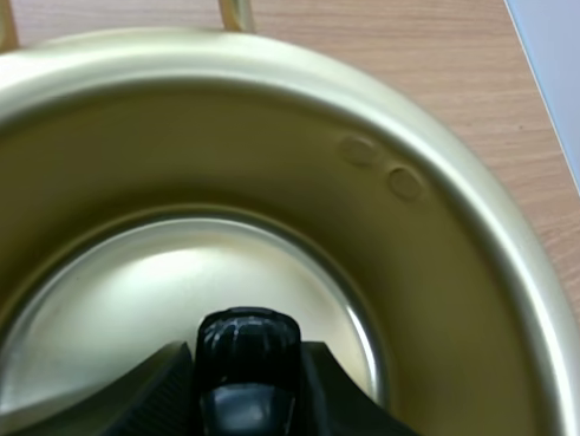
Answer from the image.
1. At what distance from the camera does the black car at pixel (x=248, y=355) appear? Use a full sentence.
Looking through the camera, the black car at pixel (x=248, y=355) is about 10.8 cm away.
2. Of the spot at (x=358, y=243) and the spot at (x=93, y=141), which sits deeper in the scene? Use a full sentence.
Of the spot at (x=358, y=243) and the spot at (x=93, y=141), the one farther from the camera is the spot at (x=358, y=243).
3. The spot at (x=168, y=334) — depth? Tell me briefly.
The depth of the spot at (x=168, y=334) is 14.3 cm.
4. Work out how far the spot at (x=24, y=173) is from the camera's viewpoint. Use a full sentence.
The spot at (x=24, y=173) has a depth from the camera of 10.0 cm.
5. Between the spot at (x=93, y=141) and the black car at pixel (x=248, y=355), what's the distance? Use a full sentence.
A straight line from the spot at (x=93, y=141) to the black car at pixel (x=248, y=355) would be 6.1 cm long.
